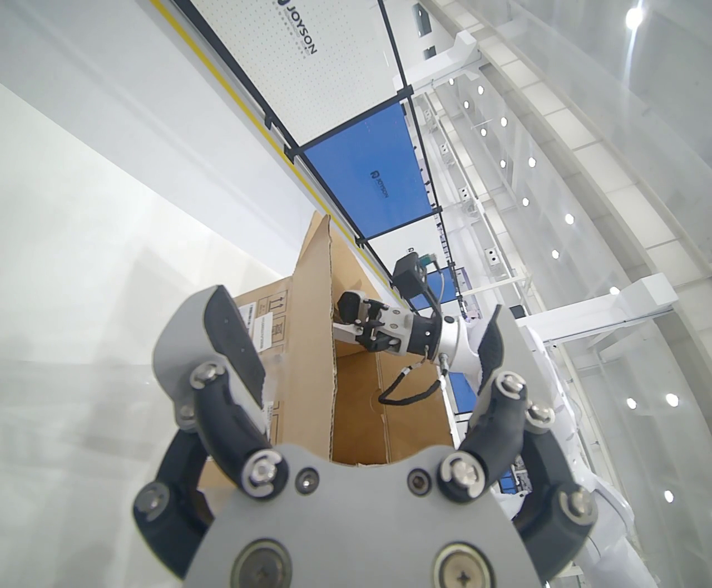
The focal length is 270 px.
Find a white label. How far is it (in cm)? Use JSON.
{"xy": [263, 323], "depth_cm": 33.9}
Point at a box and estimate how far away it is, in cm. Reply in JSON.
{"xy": [325, 388], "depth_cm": 18.8}
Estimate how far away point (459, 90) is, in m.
7.370
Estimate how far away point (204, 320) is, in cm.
8.7
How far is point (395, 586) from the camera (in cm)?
4.4
